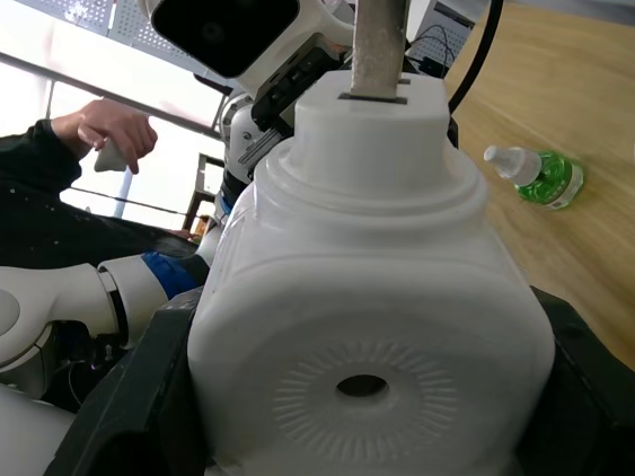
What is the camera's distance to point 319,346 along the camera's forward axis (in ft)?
0.21

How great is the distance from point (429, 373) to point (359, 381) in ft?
0.04

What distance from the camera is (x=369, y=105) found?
6.2cm

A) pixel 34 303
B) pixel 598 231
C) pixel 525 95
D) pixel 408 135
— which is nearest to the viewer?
pixel 408 135

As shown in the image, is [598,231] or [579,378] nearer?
[579,378]

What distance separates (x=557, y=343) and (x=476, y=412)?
0.02m

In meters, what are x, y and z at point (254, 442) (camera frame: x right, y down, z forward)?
(-0.011, 0.036, 0.076)

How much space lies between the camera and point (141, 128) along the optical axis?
0.76 metres

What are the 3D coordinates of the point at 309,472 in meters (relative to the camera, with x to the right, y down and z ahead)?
(-0.002, 0.044, 0.081)

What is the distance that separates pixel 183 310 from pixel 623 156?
0.37 meters

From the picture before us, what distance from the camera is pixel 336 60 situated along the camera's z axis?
0.17 meters

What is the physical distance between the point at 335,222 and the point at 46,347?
27.9 cm

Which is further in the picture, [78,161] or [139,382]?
[78,161]

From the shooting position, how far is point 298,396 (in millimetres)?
70

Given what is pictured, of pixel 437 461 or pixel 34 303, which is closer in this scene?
pixel 437 461

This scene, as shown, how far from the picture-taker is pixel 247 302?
5.9 cm

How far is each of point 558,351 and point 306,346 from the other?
0.132ft

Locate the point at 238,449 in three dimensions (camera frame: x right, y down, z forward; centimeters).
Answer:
(-1.4, 3.7, 7.6)

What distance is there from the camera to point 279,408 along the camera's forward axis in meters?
0.07

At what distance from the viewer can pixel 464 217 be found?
64mm

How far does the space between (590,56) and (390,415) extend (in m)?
0.44

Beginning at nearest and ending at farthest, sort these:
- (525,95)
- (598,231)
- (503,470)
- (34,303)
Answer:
(503,470) → (34,303) → (598,231) → (525,95)

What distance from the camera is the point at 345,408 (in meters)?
0.07
